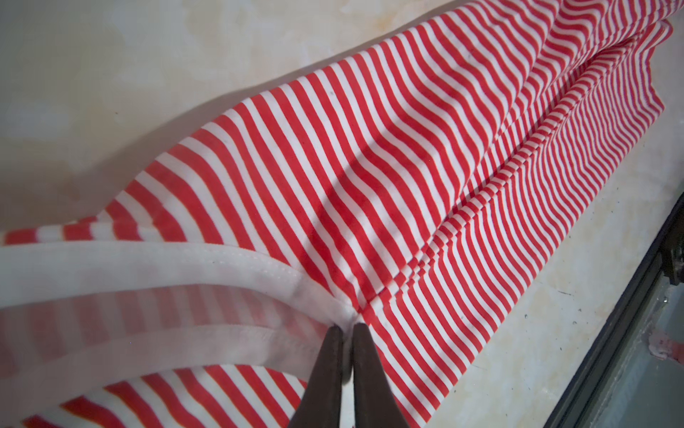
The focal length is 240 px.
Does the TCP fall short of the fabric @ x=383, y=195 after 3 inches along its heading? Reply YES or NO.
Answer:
NO
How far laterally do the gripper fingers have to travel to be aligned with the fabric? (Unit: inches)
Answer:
right by 0.8 inches
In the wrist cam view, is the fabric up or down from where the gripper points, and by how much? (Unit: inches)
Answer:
up by 1.5 inches
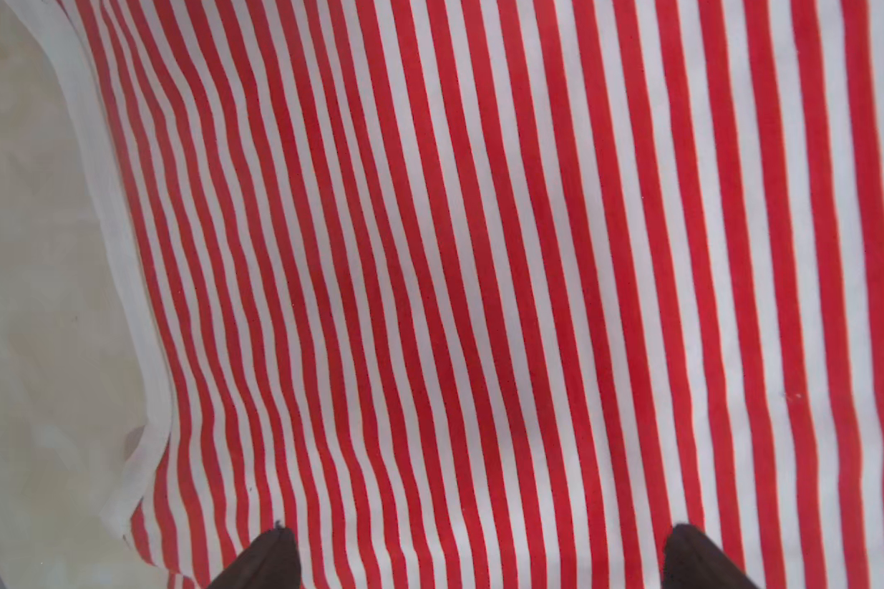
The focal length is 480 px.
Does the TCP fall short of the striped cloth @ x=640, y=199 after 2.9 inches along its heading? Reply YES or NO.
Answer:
NO
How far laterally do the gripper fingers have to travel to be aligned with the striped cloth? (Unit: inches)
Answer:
right by 1.7 inches
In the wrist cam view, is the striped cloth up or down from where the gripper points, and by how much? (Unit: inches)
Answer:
up by 2.1 inches
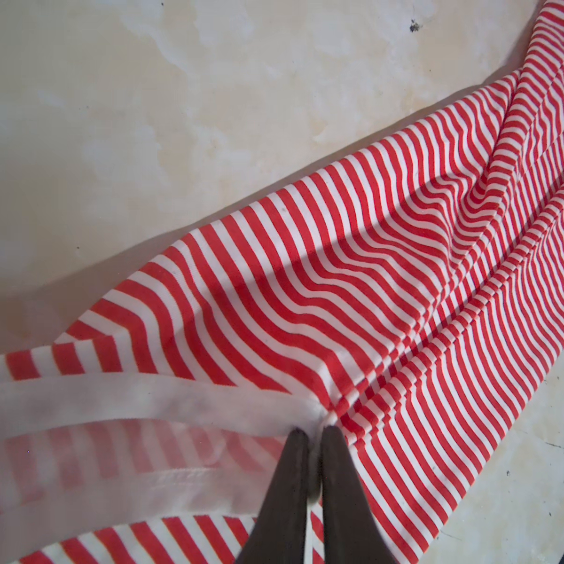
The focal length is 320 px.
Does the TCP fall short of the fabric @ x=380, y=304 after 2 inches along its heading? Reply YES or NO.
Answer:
YES
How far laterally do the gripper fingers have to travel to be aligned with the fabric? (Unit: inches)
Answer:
right by 1.4 inches
